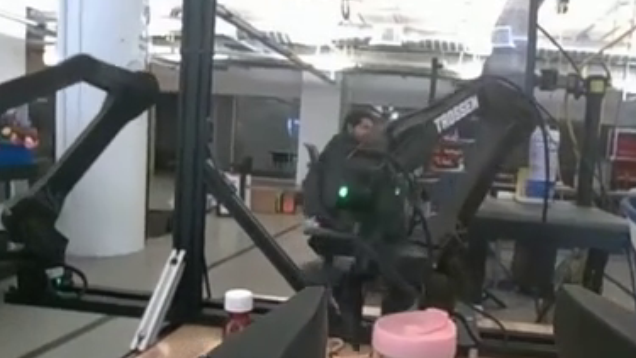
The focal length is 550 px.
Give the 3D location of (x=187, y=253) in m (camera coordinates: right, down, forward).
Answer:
(-0.184, 0.108, 0.817)

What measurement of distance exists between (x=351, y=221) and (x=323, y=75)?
4.36 meters

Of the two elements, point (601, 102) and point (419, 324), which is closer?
point (419, 324)

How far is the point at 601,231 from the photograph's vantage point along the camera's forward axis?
1194 mm

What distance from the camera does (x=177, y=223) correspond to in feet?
2.67

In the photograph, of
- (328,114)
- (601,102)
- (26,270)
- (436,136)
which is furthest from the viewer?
(328,114)

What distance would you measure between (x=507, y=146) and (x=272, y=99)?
427.4 centimetres

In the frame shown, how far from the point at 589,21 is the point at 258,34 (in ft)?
8.91

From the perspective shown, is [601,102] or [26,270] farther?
[601,102]

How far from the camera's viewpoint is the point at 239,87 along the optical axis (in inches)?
196.20

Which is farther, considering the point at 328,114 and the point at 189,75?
the point at 328,114

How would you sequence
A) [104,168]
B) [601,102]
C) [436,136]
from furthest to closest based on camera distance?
[104,168]
[601,102]
[436,136]

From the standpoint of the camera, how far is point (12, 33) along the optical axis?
16.139 feet

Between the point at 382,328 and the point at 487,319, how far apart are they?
315 millimetres

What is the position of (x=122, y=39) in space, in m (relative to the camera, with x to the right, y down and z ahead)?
(-1.280, -0.920, 3.916)

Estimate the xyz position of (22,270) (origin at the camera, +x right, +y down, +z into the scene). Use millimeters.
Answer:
(-437, 139, 875)

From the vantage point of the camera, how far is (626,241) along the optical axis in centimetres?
117.7

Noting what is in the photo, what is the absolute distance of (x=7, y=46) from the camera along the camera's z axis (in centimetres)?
489.3

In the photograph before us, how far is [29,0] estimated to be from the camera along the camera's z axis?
4.87 m

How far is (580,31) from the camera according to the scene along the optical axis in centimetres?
417.9

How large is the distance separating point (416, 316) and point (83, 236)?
3.74 m

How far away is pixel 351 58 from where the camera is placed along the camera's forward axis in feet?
15.91

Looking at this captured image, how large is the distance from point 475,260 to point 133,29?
333.4 centimetres
